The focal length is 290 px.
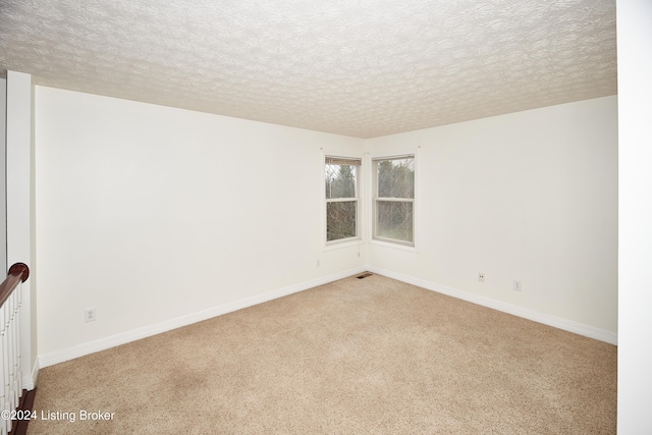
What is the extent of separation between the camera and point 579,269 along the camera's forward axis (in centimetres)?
311

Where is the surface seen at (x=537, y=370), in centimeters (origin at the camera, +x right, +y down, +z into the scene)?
(176, 127, 245)

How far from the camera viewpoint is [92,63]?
2078 mm

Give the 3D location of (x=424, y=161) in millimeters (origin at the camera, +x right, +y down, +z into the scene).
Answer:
(1478, -842, 4426)

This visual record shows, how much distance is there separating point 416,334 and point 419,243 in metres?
1.79

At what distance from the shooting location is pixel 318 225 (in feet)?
15.4

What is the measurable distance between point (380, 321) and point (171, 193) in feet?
9.00

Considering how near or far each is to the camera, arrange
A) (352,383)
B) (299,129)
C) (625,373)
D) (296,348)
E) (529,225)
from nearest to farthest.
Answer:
(625,373) → (352,383) → (296,348) → (529,225) → (299,129)

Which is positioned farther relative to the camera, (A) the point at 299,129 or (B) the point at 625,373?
(A) the point at 299,129

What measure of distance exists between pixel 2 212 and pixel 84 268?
28.7 inches

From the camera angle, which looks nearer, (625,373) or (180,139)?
(625,373)

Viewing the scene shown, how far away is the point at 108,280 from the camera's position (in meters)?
2.88

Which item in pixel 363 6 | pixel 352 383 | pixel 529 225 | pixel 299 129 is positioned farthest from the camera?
pixel 299 129

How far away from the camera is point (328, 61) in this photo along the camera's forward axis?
80.8 inches

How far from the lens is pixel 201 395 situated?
2.19 m

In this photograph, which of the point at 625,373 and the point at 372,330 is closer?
the point at 625,373

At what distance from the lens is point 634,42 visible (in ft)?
3.24

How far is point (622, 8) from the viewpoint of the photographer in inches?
39.4

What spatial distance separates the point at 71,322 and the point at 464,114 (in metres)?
4.65

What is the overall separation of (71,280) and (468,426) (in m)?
3.43

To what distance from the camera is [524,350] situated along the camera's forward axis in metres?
2.75

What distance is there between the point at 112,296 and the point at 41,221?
91cm

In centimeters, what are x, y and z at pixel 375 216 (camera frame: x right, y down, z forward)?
(90, -2, 538)
